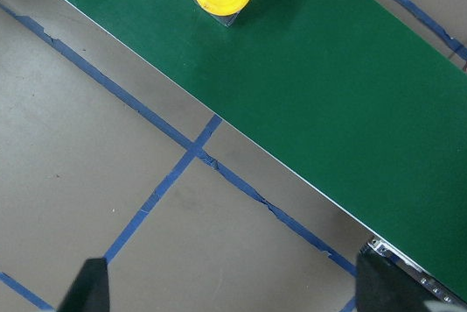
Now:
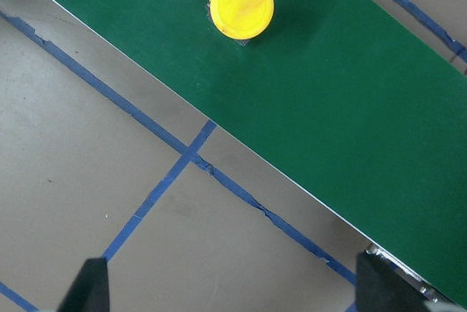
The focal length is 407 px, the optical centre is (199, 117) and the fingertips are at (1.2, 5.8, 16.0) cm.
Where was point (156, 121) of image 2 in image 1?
[161, 117]
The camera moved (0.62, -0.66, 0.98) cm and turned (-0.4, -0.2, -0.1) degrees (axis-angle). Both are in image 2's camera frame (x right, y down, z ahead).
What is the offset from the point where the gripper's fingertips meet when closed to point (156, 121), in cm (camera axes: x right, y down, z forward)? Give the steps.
Match in image 1: (161, 117)
Lens distortion: small
Corrected for the turn = (161, 117) rotated by (0.4, 0.2, 0.1) degrees = (162, 114)
Parallax in y = 114 - 121 = -7 px, too small to triangulate
Estimated depth ≈ 40.5 cm
Right of the camera = (x - centre x) × depth / focal length = (156 - 199) × 40.5 / 407 = -4.3 cm
Down from the camera = (y - centre y) × depth / focal length = (121 - 117) × 40.5 / 407 = 0.4 cm
Offset = (right, down, depth) - fingertips = (-4.3, 0.4, 40.5) - (1.2, 5.8, 16.0) = (-5.5, -5.4, 24.5) cm
If I closed now, would that point be between the fingertips? no
